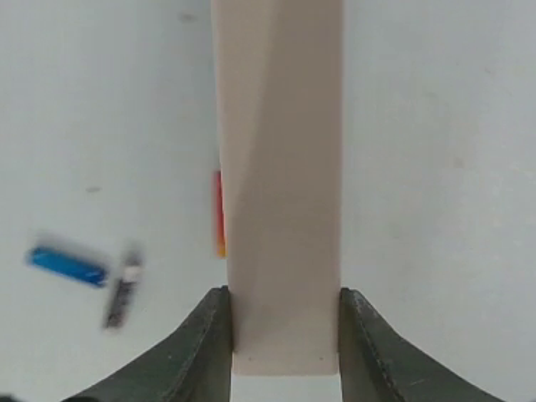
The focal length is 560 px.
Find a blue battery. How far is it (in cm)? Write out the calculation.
Position in the image: (43, 257)
Opposite edges: (31, 253), (106, 279)
Apparent size = √((106 − 31)² + (279 − 253)²) = 79 px
Physical size ≈ 4.4 cm
Distance from the camera = focal length × physical size / apparent size = 560 × 4.4 / 79 = 31.2 cm
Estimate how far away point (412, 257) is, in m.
0.269
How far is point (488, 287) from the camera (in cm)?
26.6
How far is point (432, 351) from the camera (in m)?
0.278
